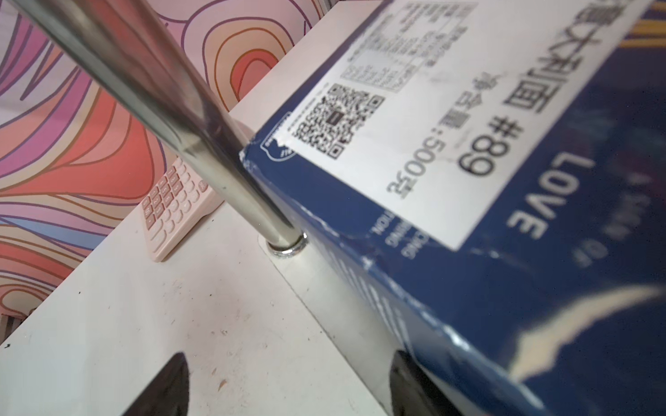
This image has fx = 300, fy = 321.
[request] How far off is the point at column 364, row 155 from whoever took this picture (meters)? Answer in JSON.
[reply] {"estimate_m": 0.085}
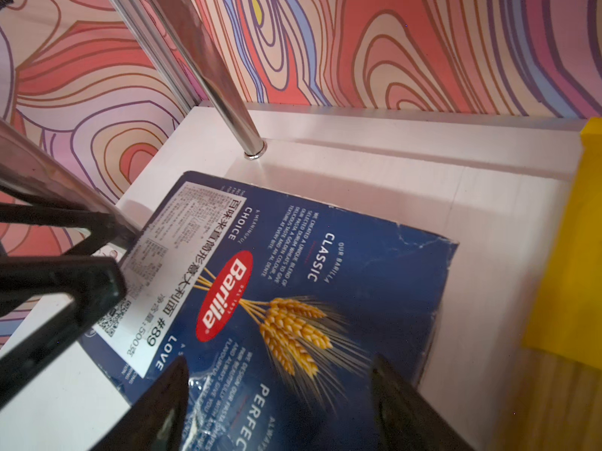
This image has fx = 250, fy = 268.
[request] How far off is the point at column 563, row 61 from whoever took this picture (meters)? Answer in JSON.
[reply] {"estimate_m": 0.279}
